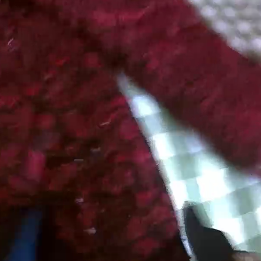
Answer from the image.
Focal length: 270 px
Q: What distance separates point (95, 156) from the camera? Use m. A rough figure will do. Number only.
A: 0.13
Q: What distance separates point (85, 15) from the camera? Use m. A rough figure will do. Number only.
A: 0.19
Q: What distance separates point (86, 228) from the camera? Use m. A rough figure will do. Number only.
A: 0.11
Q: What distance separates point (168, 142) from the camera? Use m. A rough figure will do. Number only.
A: 0.15
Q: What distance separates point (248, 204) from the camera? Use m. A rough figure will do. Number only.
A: 0.14
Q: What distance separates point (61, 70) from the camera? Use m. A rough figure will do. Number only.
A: 0.16
